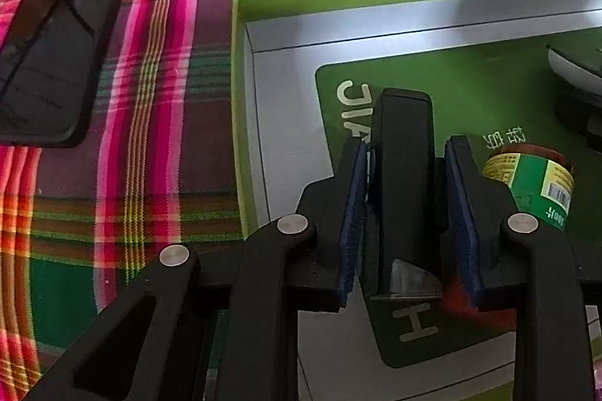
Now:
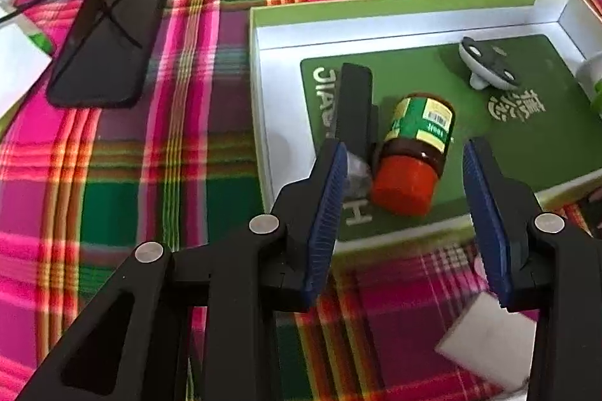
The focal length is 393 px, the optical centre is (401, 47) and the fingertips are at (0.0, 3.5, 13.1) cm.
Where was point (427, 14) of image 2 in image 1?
out of view
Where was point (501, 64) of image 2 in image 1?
out of view
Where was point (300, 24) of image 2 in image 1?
[312, 15]
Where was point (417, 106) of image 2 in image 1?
[531, 172]
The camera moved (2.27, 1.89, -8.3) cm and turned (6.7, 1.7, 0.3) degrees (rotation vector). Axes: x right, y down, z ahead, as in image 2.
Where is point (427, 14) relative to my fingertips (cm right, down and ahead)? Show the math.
In image 1: out of view, so can't triangulate
Depth by eye ≈ 25.8 cm
Right of the camera = (x - centre x) · depth / focal length = (427 - 401) · 25.8 / 393 = 1.7 cm
Down from the camera = (y - centre y) · depth / focal length = (14 - 47) · 25.8 / 393 = -2.2 cm
From the fingertips = (right, down, depth) - fingertips = (1.7, -2.2, 25.8) - (0.0, 3.5, 13.1) = (1.7, -5.7, 12.7) cm
Between the fingers? no
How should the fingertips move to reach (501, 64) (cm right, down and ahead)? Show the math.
In image 1: out of view, so can't triangulate
Depth by eye ≈ 23.6 cm
Right of the camera = (x - centre x) · depth / focal length = (501 - 401) · 23.6 / 393 = 6.0 cm
Down from the camera = (y - centre y) · depth / focal length = (64 - 47) · 23.6 / 393 = 1.0 cm
From the fingertips = (right, down, depth) - fingertips = (6.0, 1.0, 23.6) - (0.0, 3.5, 13.1) = (6.0, -2.5, 10.5) cm
Between the fingers? no
